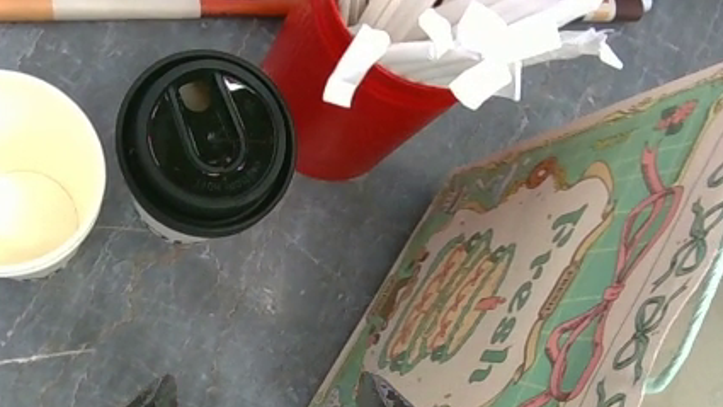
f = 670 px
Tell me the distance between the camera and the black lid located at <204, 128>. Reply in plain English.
In this image, the depth of the black lid located at <204, 128> is roughly 31.5 cm.
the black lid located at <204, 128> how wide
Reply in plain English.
Edge to edge, the black lid located at <204, 128> spans 8.4 cm.
